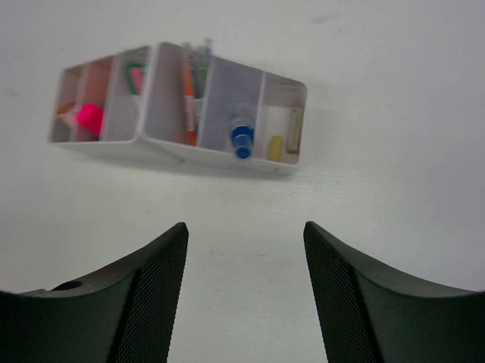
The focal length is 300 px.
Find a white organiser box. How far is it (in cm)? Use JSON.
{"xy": [144, 128], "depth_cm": 26.6}
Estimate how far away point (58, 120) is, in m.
0.352
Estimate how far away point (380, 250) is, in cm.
35.8
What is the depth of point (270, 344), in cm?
35.9
